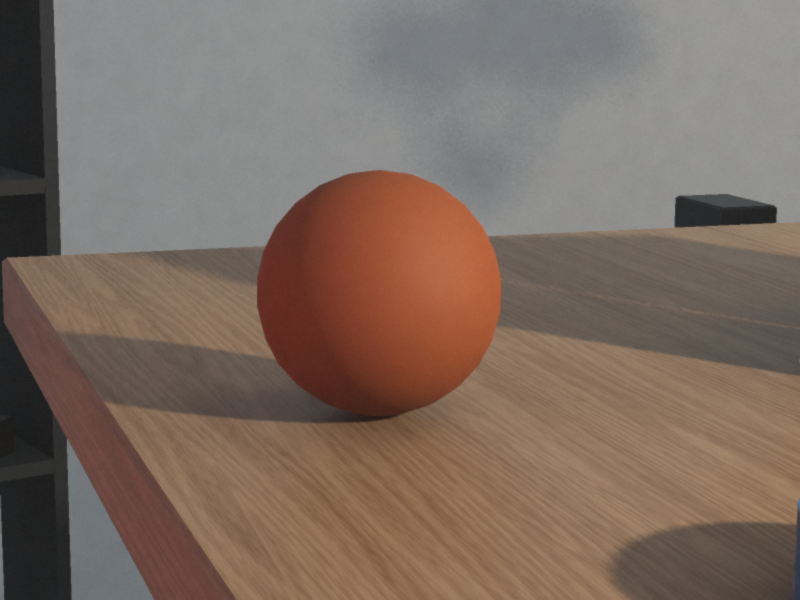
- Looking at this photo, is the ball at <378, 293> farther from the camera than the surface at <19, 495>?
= no
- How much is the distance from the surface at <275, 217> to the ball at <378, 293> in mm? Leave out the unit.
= 3718
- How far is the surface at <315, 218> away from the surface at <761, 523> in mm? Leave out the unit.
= 139
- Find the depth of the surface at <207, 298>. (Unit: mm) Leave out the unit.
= 619
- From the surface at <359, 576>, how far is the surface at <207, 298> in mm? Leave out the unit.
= 298
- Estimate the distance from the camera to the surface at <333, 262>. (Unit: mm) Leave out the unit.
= 423
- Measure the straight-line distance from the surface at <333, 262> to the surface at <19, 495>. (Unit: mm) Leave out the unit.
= 1540
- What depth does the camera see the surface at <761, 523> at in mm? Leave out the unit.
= 368
